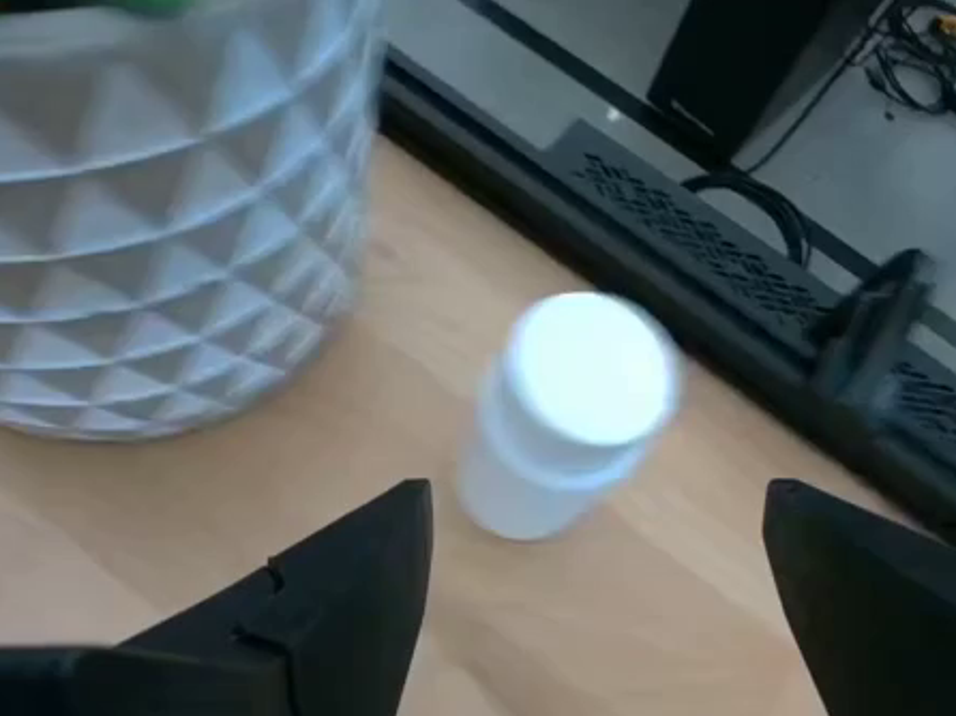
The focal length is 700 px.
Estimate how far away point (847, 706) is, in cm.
8.3
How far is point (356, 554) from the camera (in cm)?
7.7
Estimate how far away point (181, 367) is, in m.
0.150
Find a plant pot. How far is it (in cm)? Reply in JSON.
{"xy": [95, 191], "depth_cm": 9.9}
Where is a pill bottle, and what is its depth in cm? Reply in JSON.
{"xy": [564, 416], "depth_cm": 13.7}
